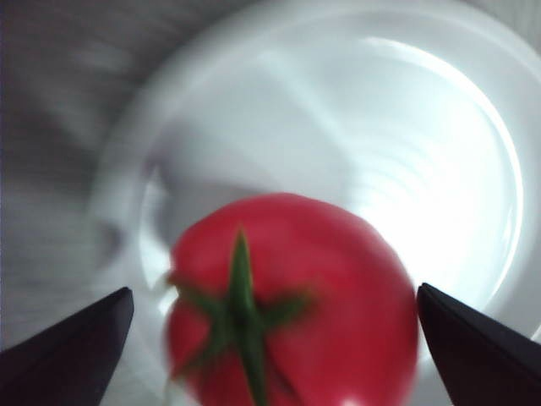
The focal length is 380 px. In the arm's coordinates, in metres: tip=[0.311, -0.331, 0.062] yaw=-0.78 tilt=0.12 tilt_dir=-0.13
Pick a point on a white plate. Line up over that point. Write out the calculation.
White plate: pixel (387, 110)
Spot straight below the gripper: (279, 295)
Error right in the picture ≈ 0.042 m
Error up in the picture ≈ 0.056 m
Picture right, in the arm's axes = (cos(yaw), sin(yaw)) = (cos(-0.78), sin(-0.78)) = (0.711, -0.703)
Picture up, in the arm's axes = (-sin(yaw), cos(yaw)) = (0.703, 0.711)
Move = error right × picture right + error up × picture up = 0.042 × (0.711, -0.703) + 0.056 × (0.703, 0.711) = (0.069, 0.010) m
New position = tip + move = (0.311, -0.331) + (0.069, 0.010) = (0.380, -0.321) m
Distance to move = √(0.069² + 0.010²) = 0.070 m
Lined up before the move (within 0.02 m)? 0.070 ≥ 0.02, so no
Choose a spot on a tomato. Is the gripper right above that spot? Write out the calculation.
Tomato: pixel (342, 350)
Spot straight below the gripper: (279, 295)
Error right in the picture ≈ 0.013 m
Error up in the picture ≈ -0.001 m
Picture right, in the arm's axes = (cos(yaw), sin(yaw)) = (cos(-0.78), sin(-0.78)) = (0.711, -0.703)
Picture up, in the arm's axes = (-sin(yaw), cos(yaw)) = (0.703, 0.711)
Move = error right × picture right + error up × picture up = 0.013 × (0.711, -0.703) + (-0.001) × (0.703, 0.711) = (0.009, -0.010) m
New position = tip + move = (0.311, -0.331) + (0.009, -0.010) = (0.320, -0.341) m
Distance to move = √(0.009² + (-0.010)²) = 0.013 m
Lined up (within 0.02 m)? 0.013 < 0.02, so yes
